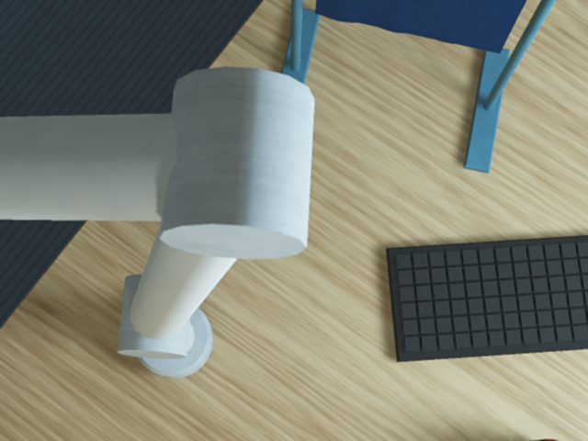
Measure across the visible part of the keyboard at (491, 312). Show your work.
Real size: about 12.9 cm
Edges: (486, 242), (494, 355)
Size in the image = sqrt((494 - 486)^2 + (355 - 242)^2) = 113 px
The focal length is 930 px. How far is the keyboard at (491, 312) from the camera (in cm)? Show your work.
Distance = focal length * real size / size in the image = 930 * 12.9 / 113 = 106.2 cm
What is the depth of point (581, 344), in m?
1.043
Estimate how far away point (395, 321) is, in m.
1.048
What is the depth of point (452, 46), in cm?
115.0
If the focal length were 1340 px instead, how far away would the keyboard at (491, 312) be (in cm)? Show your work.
Distance = focal length * real size / size in the image = 1340 * 12.9 / 113 = 153.0 cm
